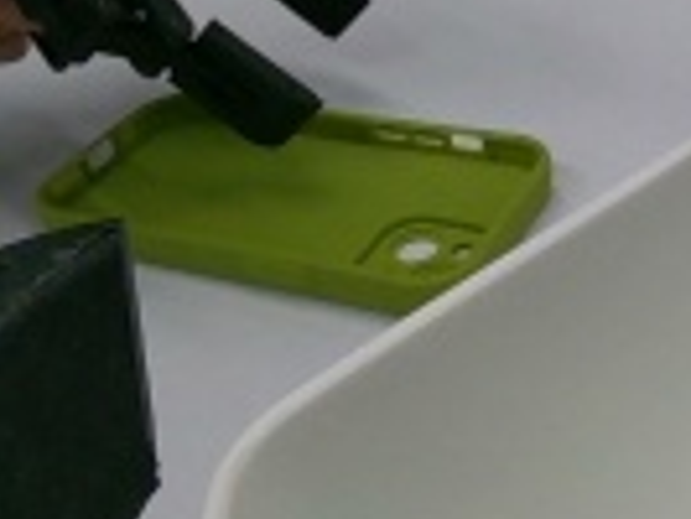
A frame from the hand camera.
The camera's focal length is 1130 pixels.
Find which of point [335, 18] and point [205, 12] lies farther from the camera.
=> point [205, 12]
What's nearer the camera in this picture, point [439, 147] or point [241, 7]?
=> point [439, 147]
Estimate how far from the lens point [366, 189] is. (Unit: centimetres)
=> 35.4
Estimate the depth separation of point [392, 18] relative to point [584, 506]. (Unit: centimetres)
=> 26.4
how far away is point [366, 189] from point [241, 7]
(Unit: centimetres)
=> 17.2
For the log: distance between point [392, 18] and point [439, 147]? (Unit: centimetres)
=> 11.9
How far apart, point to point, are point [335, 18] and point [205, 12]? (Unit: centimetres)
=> 11.6
